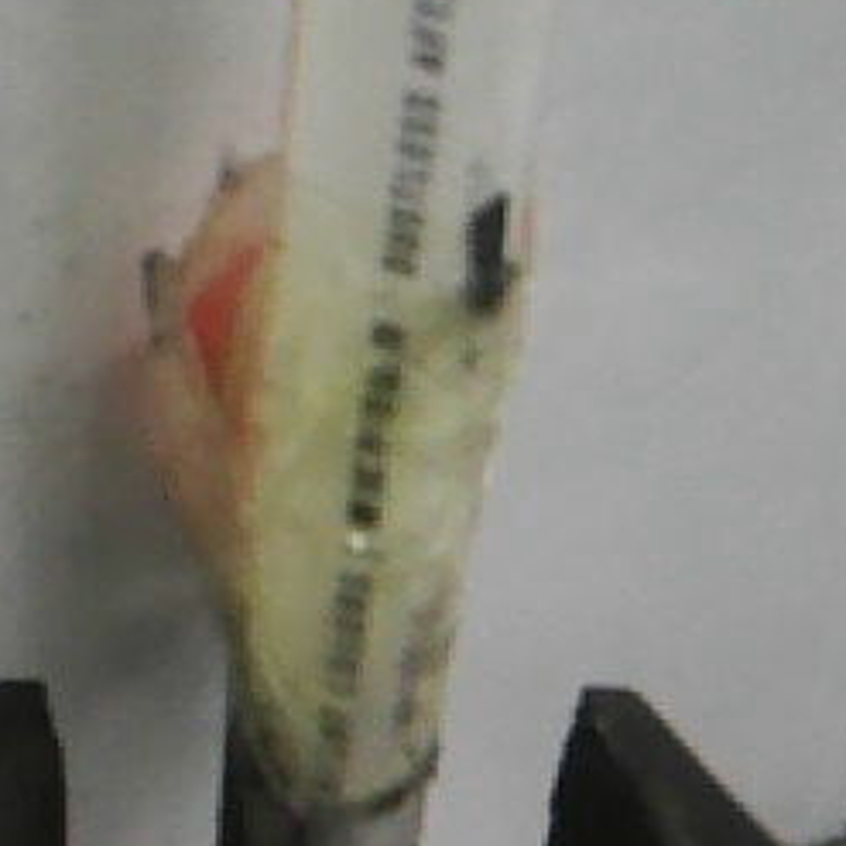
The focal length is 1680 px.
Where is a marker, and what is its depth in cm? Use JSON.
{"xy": [337, 320], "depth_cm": 9.9}
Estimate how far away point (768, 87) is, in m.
0.141
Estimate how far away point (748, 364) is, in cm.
15.7
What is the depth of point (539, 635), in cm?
16.1
